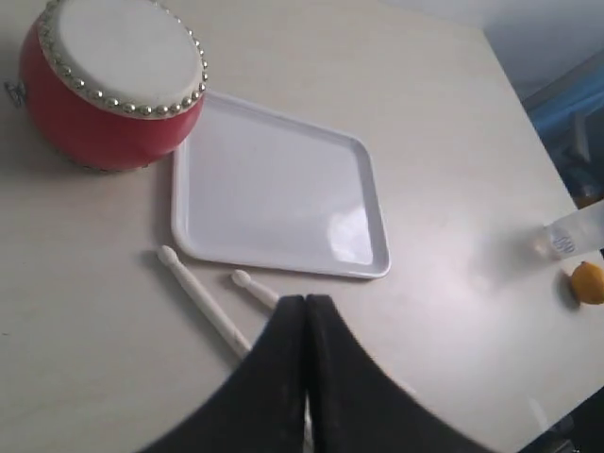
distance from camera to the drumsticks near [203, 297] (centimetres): 40.4
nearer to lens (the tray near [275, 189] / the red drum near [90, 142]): red drum
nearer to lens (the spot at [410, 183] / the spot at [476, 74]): spot at [410, 183]
